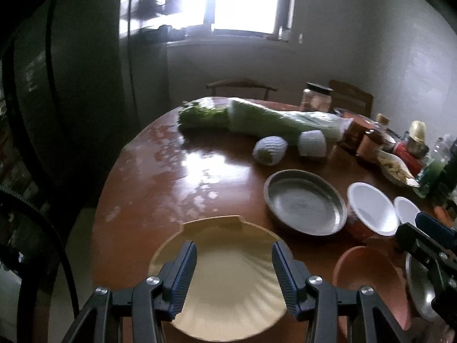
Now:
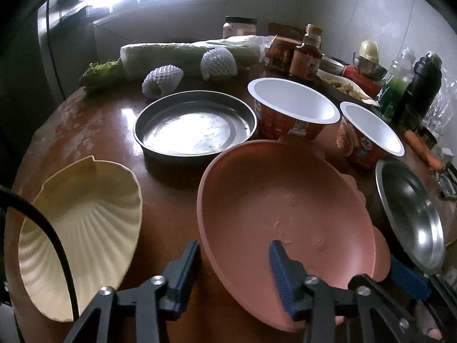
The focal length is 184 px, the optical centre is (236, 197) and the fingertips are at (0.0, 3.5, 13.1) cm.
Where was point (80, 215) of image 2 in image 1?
[224, 260]
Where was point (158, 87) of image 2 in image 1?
[272, 157]
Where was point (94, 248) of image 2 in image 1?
[245, 290]
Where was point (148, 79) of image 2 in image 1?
[262, 146]
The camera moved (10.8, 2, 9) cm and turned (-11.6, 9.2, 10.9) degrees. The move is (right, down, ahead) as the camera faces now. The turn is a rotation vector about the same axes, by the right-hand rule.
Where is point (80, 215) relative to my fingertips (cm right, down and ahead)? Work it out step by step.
Same point in image 1: (224, 260)
Lens distortion: too large to triangulate
Depth ≈ 12.4 cm
Right of the camera ≈ -14.6 cm
Down from the camera ≈ 1.7 cm
From the fingertips = (right, down, depth) - fingertips = (-14.6, 1.7, 12.4) - (0.0, 3.5, 13.1) = (-14.6, -1.8, -0.7) cm
Between the fingers? no
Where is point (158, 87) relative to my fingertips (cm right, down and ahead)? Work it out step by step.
Same point in image 1: (272, 157)
Lens distortion: too large to triangulate
Depth ≈ 21.7 cm
Right of the camera ≈ -11.5 cm
Down from the camera ≈ -16.3 cm
From the fingertips = (right, down, depth) - fingertips = (-11.5, -16.3, 21.7) - (0.0, 3.5, 13.1) = (-11.5, -19.8, 8.6) cm
Between the fingers? no
